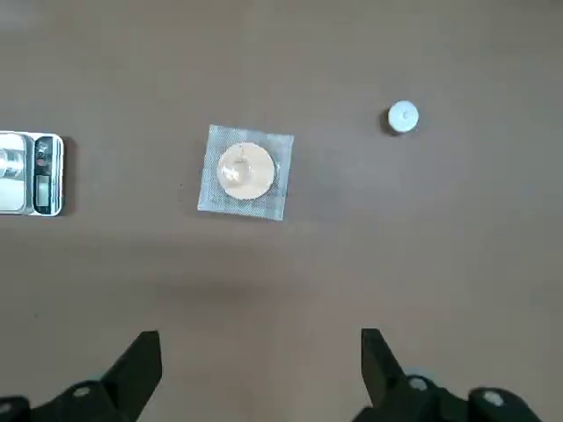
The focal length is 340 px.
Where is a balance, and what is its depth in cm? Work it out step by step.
Position in the image: (32, 172)
Edges: (31, 214), (32, 132)
Apparent size = sqrt((32 - 31)^2 + (214 - 132)^2) = 82 px
Actual size: about 14.8 cm
Depth = focal length * actual size / apparent size = 340 * 14.8 / 82 = 61.4 cm
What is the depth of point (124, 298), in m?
0.640
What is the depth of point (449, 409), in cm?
9.4
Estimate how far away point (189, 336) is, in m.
0.642
